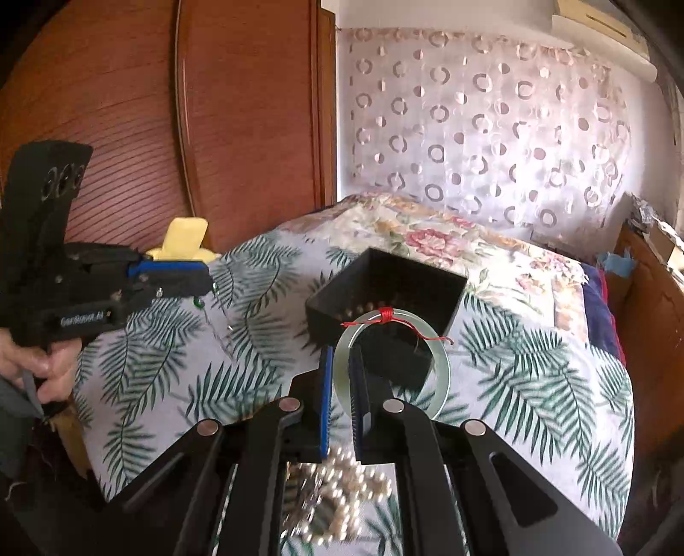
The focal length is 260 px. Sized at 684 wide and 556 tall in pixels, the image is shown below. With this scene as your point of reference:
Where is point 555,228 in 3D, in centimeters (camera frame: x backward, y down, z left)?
(-143.5, -44.8, -158.9)

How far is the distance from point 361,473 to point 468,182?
2.037 meters

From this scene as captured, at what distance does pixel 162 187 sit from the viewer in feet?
2.286

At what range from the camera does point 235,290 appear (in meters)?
0.358

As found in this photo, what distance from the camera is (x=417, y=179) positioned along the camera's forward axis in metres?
1.932

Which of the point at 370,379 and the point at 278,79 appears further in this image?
the point at 278,79

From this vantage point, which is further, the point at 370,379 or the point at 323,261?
the point at 323,261

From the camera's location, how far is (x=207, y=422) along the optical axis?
0.066 meters

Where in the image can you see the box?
(387, 295)

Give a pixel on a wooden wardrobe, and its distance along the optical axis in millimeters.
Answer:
(193, 128), 671 millimeters

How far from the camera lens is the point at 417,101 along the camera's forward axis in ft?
5.128

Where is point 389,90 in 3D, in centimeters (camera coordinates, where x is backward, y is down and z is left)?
(-161.8, -155.4, -38.4)

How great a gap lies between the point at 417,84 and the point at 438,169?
0.708m

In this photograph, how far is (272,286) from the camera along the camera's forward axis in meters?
0.361

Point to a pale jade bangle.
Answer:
(440,377)

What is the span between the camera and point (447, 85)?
53.56 inches

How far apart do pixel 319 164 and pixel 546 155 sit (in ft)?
5.123

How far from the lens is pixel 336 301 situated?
28.6 centimetres

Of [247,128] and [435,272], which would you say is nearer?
[435,272]

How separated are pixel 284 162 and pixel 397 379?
1.147 m
